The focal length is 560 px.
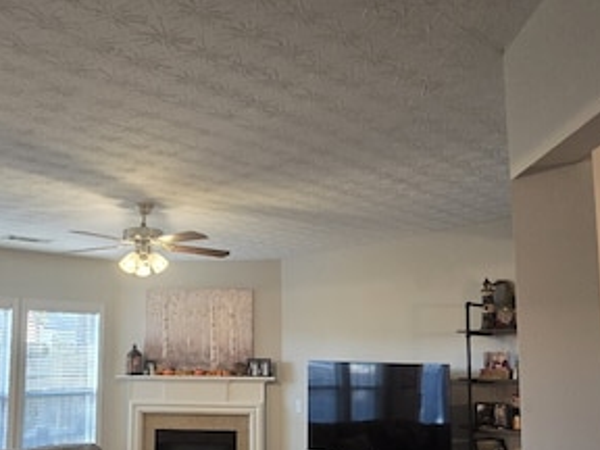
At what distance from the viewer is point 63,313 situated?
5.55 metres

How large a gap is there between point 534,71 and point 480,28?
0.22m

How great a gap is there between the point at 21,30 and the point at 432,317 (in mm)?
3894

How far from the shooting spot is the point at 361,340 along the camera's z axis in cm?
529

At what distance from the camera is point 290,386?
575 centimetres

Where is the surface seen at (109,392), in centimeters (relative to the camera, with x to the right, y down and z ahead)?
(-207, 182, 568)

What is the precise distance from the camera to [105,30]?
1.83 meters

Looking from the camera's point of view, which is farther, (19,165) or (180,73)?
(19,165)

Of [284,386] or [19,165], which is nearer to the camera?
[19,165]

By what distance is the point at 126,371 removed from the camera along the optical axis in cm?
575

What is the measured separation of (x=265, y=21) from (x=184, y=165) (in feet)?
4.56

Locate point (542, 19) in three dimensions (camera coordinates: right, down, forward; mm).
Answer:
(676, -569, 1808)

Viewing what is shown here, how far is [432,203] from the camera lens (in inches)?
159

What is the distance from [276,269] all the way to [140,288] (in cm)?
152

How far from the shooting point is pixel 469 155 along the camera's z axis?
10.2 feet

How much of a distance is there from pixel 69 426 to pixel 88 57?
4.61 metres

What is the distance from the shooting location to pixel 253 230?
4732mm

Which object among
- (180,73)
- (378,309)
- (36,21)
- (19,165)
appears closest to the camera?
(36,21)

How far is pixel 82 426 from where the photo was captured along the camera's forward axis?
5.44 meters

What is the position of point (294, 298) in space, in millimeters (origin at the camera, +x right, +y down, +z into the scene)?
(-88, 816, 5949)

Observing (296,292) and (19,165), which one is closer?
(19,165)

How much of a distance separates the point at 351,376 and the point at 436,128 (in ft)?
9.13

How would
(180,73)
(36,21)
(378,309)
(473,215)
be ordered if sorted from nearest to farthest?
(36,21), (180,73), (473,215), (378,309)
